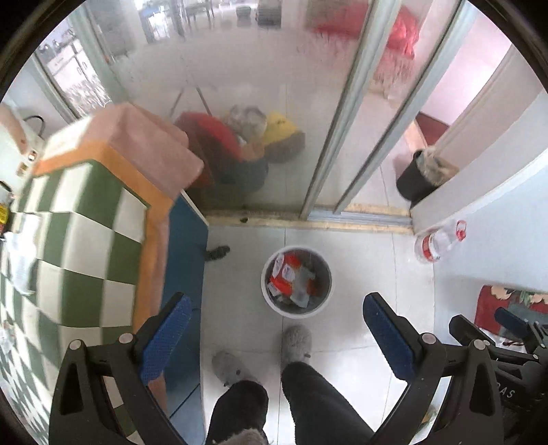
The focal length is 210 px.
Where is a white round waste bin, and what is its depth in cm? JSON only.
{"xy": [296, 310], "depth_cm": 71.4}
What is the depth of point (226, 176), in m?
0.75
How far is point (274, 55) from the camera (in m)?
0.30
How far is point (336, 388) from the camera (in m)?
0.79
